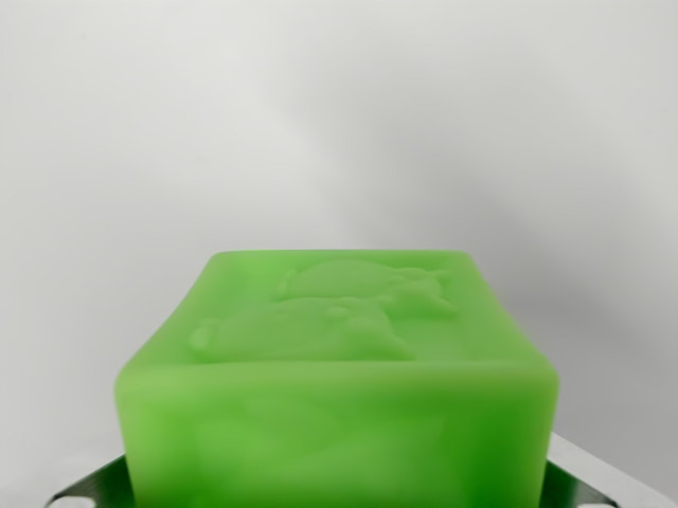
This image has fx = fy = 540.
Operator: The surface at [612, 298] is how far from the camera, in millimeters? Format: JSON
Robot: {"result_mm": 268}
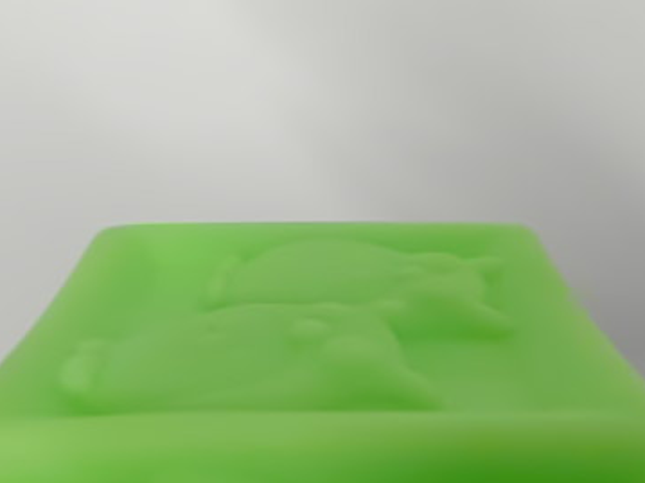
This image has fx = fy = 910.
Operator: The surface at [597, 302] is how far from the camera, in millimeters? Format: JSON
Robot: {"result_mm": 282}
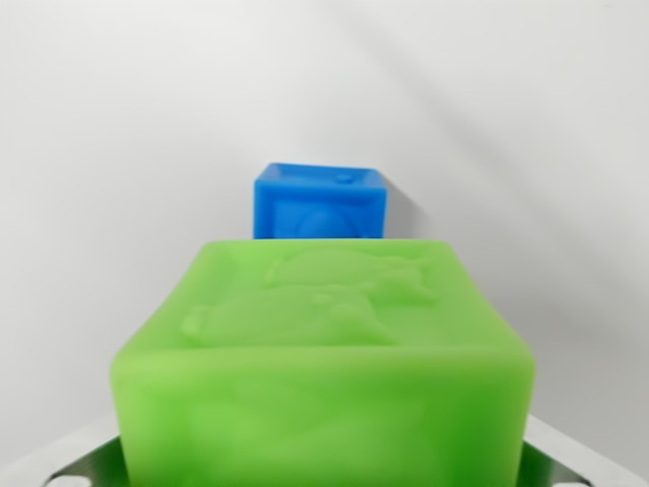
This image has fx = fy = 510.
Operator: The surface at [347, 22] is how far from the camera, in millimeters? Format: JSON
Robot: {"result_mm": 232}
